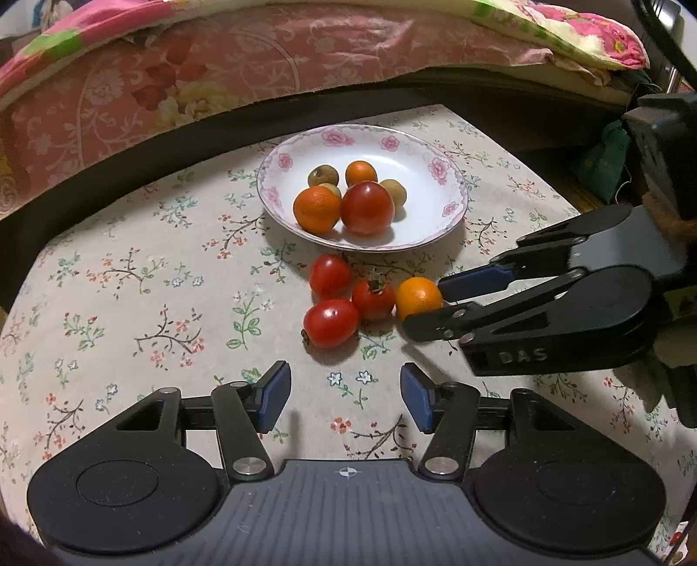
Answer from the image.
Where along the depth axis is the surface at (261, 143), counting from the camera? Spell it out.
three hundred twenty-eight millimetres
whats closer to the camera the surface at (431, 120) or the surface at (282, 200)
the surface at (282, 200)
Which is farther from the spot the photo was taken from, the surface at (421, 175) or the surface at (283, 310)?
the surface at (421, 175)
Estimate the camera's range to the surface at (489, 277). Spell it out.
one hundred eighty-three millimetres
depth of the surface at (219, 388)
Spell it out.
one hundred millimetres
